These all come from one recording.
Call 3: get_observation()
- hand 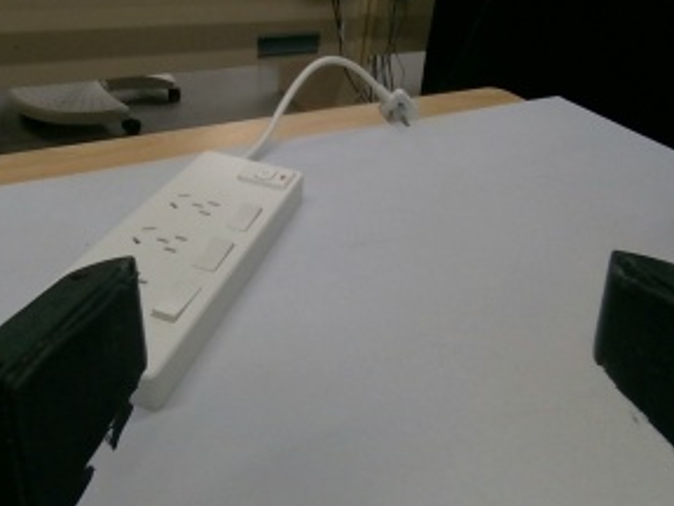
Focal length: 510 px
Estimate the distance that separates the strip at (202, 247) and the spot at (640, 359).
259 mm
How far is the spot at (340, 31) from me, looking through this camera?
1598 mm
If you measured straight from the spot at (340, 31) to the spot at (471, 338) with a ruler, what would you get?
1498 mm
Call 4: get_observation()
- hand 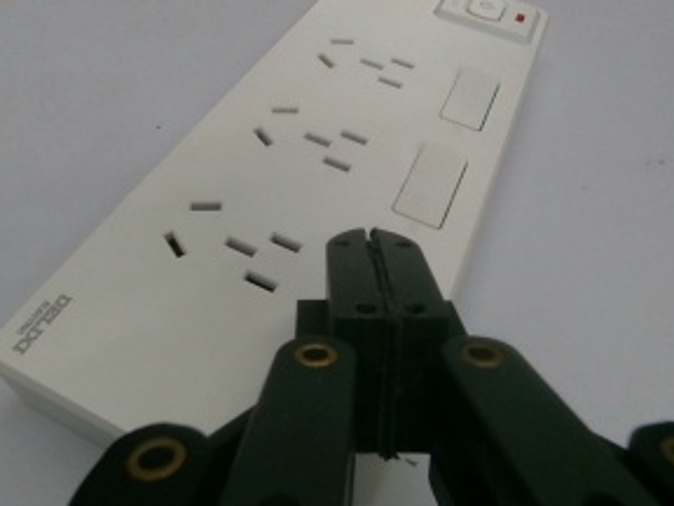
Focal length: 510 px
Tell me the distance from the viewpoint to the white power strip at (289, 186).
136 mm
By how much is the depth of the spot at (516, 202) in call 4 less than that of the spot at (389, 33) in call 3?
1506 mm
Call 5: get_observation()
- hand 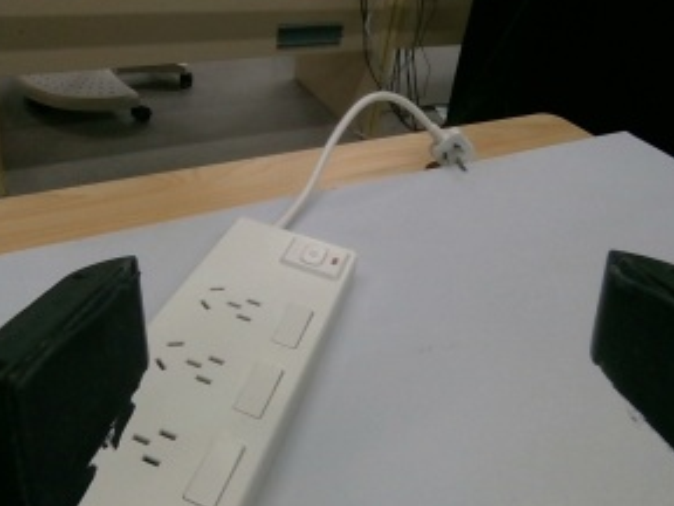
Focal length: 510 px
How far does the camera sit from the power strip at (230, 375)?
245 mm
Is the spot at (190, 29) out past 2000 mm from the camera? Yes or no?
no
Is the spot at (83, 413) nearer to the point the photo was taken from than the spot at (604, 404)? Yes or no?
yes
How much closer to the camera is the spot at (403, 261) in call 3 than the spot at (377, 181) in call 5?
86 mm
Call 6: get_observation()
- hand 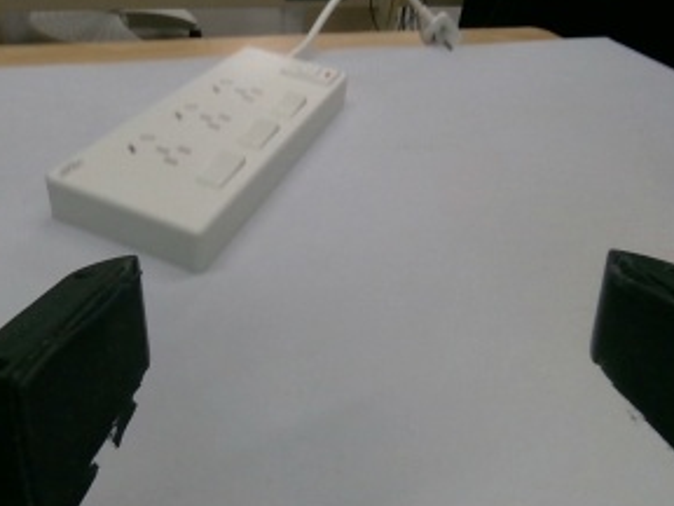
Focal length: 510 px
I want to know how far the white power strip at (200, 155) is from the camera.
265 mm
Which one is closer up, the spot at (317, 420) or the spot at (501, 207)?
the spot at (317, 420)
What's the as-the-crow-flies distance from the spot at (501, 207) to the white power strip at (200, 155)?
185 mm
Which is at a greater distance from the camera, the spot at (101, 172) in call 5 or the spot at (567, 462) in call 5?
the spot at (101, 172) in call 5
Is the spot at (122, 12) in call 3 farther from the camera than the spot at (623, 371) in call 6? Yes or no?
yes
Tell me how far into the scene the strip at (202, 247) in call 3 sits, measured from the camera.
307 mm
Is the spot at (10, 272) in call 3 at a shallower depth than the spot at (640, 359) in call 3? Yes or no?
no
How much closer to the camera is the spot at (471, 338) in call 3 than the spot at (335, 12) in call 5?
1135 mm
